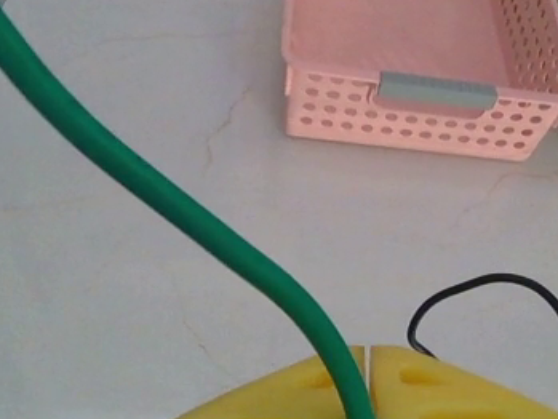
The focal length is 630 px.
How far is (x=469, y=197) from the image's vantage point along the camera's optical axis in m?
0.45

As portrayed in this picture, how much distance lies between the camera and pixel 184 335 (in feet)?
1.25

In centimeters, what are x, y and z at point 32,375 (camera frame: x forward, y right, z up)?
(36.5, -13.0, -8.7)

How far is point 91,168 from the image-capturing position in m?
0.44

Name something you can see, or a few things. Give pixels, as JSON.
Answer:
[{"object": "smooth green cable", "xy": [88, 138]}, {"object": "loose curved black wire", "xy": [494, 277]}]

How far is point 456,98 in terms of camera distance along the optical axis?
397mm

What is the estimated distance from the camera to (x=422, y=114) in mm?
424

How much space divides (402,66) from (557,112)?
0.15 m

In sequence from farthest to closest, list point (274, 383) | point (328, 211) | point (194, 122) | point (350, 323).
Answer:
point (194, 122)
point (328, 211)
point (350, 323)
point (274, 383)

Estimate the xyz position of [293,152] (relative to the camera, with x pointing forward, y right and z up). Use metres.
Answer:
(0.462, 0.011, 0.042)

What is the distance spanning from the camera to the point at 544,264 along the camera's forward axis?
0.42 meters

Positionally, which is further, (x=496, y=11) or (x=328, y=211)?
(x=496, y=11)

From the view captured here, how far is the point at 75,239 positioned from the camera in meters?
0.41

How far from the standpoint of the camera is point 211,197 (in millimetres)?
436

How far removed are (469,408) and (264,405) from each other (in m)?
0.02

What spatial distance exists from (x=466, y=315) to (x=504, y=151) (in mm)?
137

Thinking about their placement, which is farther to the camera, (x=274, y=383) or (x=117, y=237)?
(x=117, y=237)

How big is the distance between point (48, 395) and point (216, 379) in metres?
0.09
